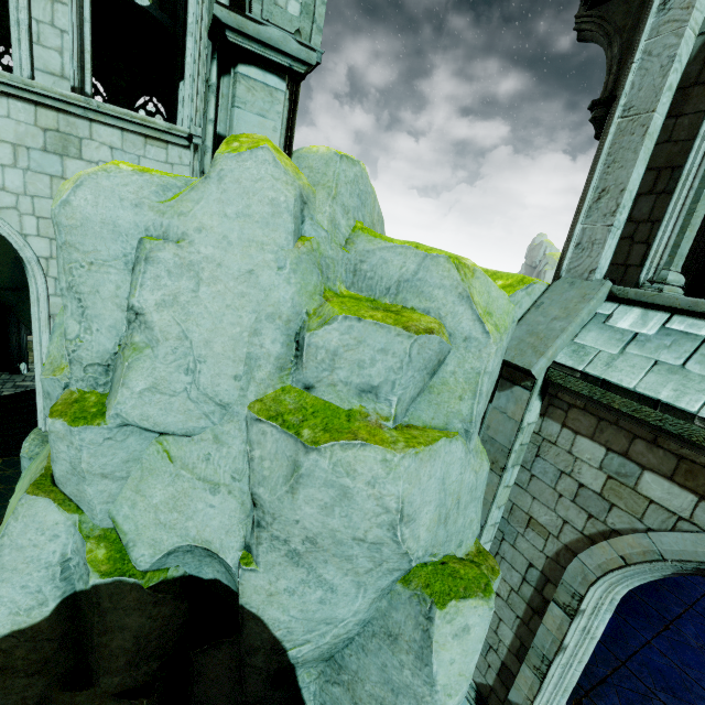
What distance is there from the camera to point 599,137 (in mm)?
5688

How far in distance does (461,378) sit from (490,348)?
55 cm

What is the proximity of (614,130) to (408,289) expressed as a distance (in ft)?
13.1

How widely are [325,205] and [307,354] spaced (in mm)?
2007

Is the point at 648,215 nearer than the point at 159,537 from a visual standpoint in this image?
No

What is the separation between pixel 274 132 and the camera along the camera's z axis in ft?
14.9

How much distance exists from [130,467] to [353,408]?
2.96 metres

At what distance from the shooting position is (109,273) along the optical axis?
4.09m

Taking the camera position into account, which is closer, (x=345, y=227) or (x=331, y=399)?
(x=331, y=399)

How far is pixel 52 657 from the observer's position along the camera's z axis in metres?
4.57

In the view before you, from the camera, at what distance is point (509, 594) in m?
5.99

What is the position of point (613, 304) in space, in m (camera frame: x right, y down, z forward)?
(3.87, -0.71, 5.23)

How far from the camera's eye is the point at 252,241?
4070mm

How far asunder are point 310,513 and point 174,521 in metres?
1.95

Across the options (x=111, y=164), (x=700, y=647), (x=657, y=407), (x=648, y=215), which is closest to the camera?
(x=111, y=164)

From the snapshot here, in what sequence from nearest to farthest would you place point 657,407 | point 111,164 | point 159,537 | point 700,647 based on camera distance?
point 111,164, point 657,407, point 159,537, point 700,647

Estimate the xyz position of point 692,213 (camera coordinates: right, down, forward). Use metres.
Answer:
(4.48, -1.84, 4.65)

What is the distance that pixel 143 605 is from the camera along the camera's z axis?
4.44 m

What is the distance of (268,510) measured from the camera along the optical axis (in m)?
3.83

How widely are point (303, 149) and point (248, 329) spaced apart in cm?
267

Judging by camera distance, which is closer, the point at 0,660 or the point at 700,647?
the point at 0,660

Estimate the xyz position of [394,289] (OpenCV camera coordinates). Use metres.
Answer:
(0.56, -0.84, 4.69)

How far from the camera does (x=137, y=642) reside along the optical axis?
4.49 metres
